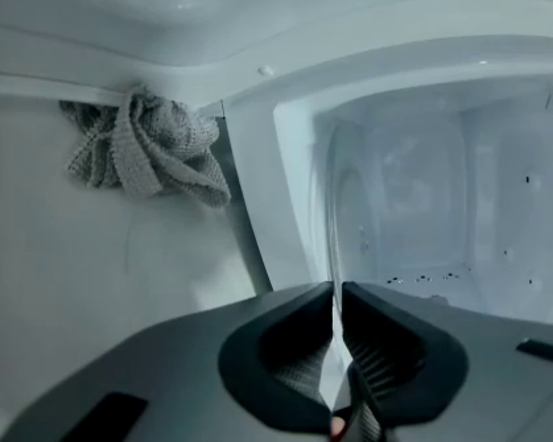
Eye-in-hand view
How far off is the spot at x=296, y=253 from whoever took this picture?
The spot at x=296, y=253 sits about 100 millimeters away.
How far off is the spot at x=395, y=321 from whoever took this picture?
The spot at x=395, y=321 sits about 63 millimeters away.
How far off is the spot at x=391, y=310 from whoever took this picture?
The spot at x=391, y=310 sits about 69 millimeters away.
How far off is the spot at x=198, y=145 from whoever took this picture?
The spot at x=198, y=145 sits about 80 millimeters away.
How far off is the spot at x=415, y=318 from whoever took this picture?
The spot at x=415, y=318 sits about 59 millimeters away.
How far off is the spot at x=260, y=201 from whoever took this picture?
The spot at x=260, y=201 sits about 96 millimeters away.
